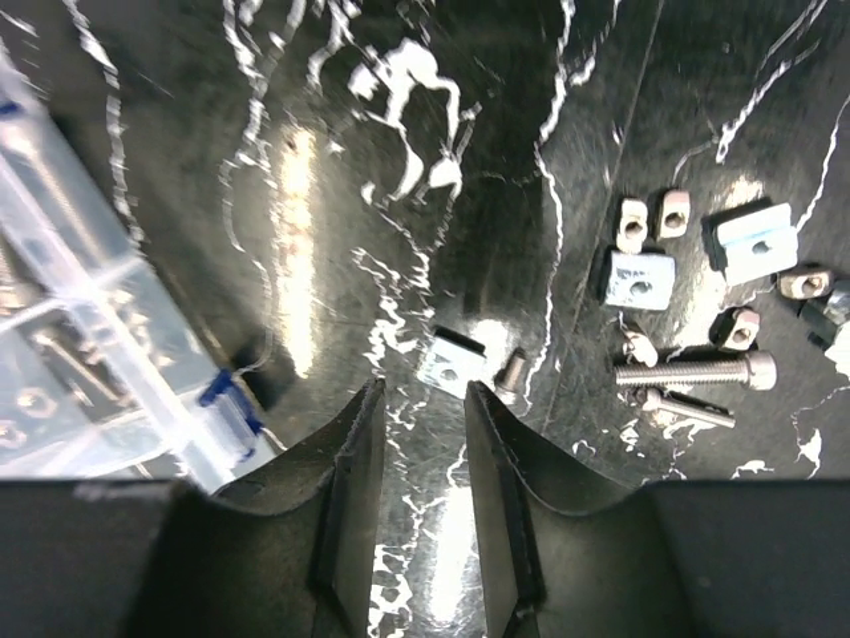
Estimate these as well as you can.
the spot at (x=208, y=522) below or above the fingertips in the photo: below
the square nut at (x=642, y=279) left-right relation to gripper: right
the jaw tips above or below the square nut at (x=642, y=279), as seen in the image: below
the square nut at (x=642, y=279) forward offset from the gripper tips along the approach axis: 1.1 in
